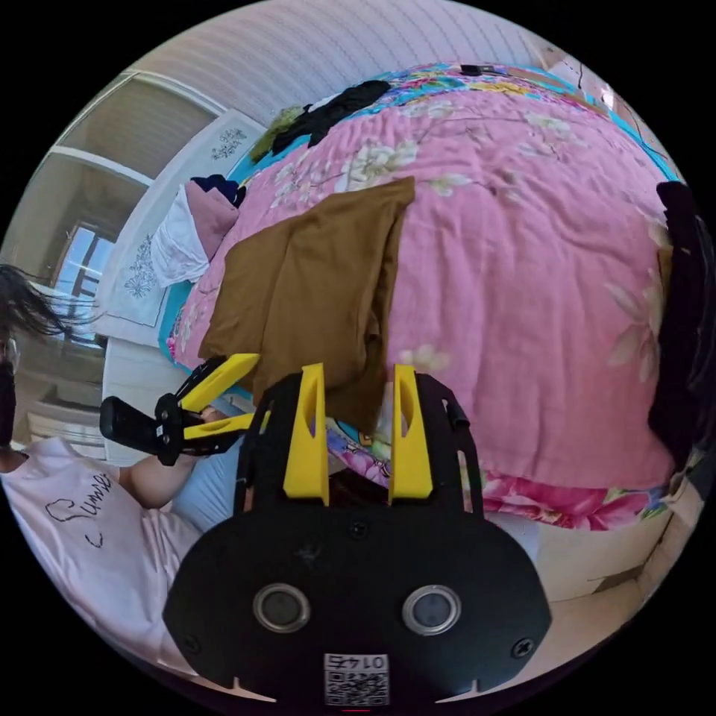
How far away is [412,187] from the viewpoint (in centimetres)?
18.5

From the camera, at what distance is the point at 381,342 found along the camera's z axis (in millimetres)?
185

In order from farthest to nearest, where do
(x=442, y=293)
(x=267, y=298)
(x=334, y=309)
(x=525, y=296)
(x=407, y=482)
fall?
(x=267, y=298)
(x=334, y=309)
(x=442, y=293)
(x=525, y=296)
(x=407, y=482)

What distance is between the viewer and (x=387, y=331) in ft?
0.606

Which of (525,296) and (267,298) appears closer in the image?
(525,296)

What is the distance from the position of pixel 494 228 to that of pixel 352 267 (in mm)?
151

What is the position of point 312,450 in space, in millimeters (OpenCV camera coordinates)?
(-17, 30, 70)

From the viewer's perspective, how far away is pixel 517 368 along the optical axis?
129 mm

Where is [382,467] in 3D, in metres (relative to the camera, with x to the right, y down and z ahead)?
(0.021, 0.099, 0.192)

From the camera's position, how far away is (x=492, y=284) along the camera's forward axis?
14.4 centimetres

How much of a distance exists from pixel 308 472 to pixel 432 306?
0.158 m

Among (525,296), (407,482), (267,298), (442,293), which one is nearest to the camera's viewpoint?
(407,482)

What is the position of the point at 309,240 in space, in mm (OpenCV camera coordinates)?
(-72, -176, 258)

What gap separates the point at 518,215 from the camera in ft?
0.431

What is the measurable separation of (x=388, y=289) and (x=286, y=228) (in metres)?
0.242

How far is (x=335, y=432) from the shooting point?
0.212m

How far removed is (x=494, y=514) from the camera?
0.485 feet

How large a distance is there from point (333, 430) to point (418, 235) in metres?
0.221

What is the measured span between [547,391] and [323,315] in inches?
8.73

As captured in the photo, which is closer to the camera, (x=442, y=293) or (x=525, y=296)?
(x=525, y=296)

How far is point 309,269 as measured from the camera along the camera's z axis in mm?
249

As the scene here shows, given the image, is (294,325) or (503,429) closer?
(503,429)

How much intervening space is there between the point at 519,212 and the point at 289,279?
28.7 cm
